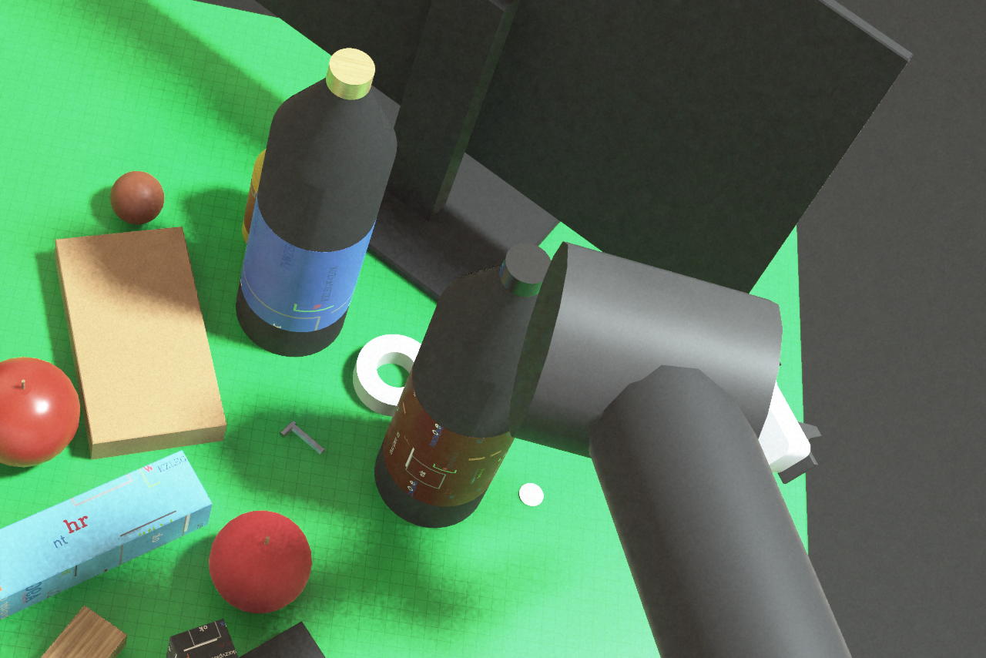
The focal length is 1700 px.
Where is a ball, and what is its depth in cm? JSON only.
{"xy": [137, 197], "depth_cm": 133.9}
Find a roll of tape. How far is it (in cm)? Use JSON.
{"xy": [378, 357], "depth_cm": 134.0}
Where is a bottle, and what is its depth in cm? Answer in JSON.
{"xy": [461, 394], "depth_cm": 112.5}
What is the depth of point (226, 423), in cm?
127.1
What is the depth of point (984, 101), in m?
2.810
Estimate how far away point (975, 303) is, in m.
2.588
